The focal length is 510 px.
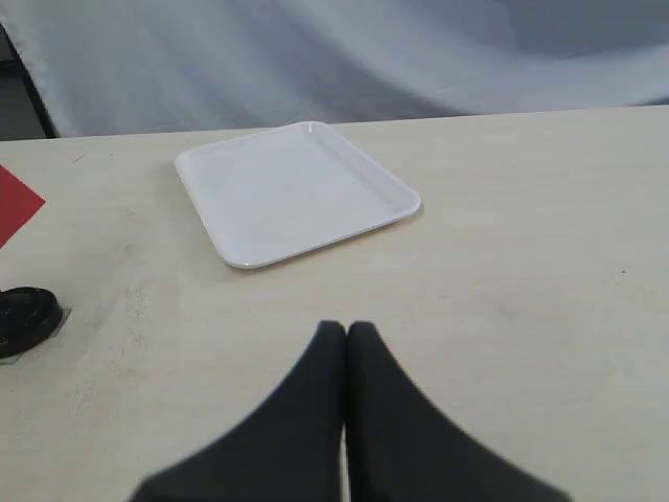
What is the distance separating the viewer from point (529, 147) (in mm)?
544

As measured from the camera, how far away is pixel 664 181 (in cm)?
47.1

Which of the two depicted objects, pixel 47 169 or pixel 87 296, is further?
pixel 47 169

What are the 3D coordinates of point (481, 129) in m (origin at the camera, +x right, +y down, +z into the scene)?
(0.169, -0.115, 0.591)

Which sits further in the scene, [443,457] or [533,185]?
[533,185]

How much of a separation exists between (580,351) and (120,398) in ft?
0.919

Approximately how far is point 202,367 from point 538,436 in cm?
19.9

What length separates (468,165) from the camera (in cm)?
52.2

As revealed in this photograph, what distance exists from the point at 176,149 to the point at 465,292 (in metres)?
0.389

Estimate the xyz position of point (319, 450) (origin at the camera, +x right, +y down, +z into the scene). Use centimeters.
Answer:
(-0.2, 2.8, 6.6)

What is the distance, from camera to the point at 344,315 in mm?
357

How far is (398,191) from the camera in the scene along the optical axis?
0.478 m

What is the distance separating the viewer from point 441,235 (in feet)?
1.404

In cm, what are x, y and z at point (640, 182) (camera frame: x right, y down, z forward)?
(27.9, -4.3, 47.3)

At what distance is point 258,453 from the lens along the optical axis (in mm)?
64

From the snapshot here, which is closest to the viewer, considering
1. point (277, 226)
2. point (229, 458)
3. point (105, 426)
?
point (229, 458)

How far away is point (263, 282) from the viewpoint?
1.289ft

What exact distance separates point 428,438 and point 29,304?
1.222ft

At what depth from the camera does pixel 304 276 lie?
0.395m

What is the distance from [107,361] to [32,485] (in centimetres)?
8.5

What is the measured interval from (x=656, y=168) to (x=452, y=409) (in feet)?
1.146

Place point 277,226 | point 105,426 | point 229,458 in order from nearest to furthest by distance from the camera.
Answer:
point 229,458
point 105,426
point 277,226
